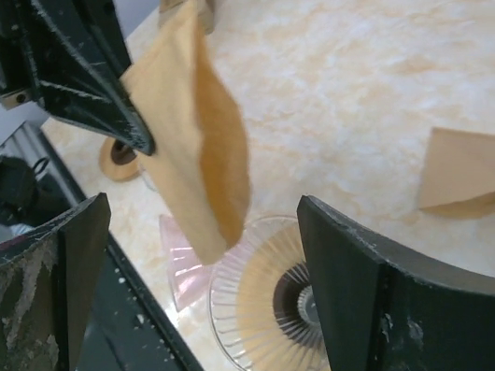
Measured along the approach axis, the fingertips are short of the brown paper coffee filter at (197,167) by 1.6 cm.
